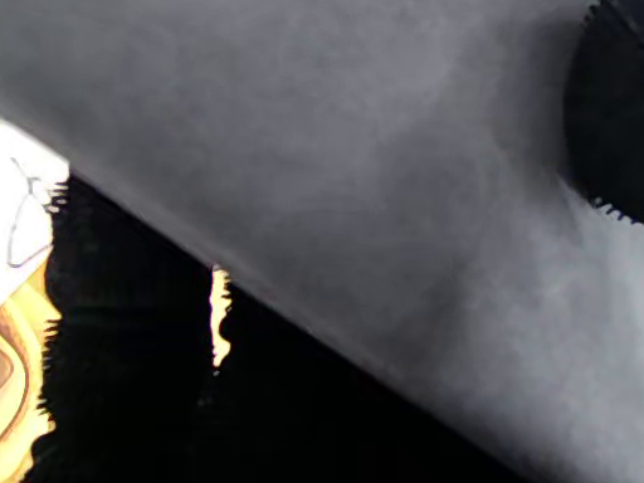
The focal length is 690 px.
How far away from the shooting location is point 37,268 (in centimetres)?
54.8

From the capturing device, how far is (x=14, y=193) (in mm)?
388

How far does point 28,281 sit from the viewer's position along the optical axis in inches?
21.52

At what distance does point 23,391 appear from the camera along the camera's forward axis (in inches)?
20.93
